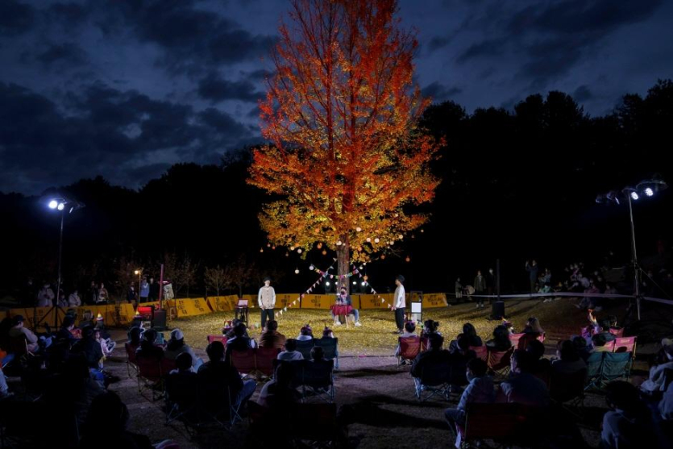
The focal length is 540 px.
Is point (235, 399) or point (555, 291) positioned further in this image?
point (555, 291)

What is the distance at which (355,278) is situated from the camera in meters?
37.4

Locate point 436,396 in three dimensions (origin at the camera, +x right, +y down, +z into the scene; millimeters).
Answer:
(1722, 2958, 9336)

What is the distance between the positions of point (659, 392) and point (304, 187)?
17.2 m

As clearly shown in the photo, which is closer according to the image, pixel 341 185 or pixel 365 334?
pixel 365 334

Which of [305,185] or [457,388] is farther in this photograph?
[305,185]

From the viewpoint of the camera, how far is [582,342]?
9547 millimetres

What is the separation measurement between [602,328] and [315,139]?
13.3 meters

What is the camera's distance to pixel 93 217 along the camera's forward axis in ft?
149

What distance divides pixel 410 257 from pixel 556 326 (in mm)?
20753

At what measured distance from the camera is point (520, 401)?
248 inches

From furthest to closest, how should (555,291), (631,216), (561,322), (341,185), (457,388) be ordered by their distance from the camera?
(555,291) → (341,185) → (561,322) → (631,216) → (457,388)

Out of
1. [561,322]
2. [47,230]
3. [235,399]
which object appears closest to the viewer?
[235,399]

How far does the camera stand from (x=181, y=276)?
31062 millimetres

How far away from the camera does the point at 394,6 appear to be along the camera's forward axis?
869 inches

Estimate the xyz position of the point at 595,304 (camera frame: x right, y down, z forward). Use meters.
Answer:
(8.91, 2.75, 18.66)

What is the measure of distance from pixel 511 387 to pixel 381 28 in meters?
18.3

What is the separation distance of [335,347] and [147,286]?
1706 centimetres

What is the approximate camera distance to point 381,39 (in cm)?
2177

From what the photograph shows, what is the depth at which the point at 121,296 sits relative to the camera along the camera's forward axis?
30281 mm

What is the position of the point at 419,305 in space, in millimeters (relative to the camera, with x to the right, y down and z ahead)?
(3038, 2950, 19828)

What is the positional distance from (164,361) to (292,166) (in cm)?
1383

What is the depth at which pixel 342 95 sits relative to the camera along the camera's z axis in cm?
2184
